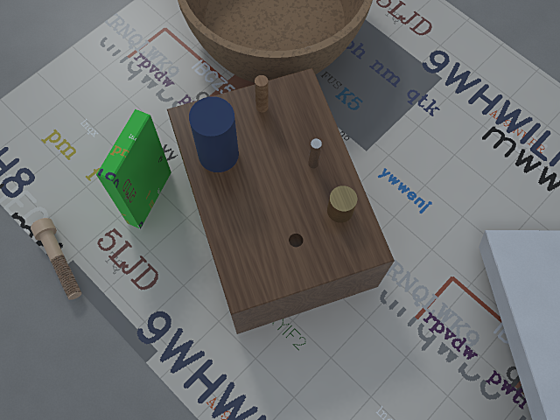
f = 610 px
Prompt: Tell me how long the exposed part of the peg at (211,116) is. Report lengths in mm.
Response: About 39 mm.

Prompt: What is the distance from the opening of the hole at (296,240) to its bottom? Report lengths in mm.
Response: About 7 mm.

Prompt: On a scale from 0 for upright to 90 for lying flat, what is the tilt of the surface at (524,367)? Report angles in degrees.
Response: About 0°.

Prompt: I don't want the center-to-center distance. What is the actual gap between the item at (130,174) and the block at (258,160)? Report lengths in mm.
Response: About 9 mm.

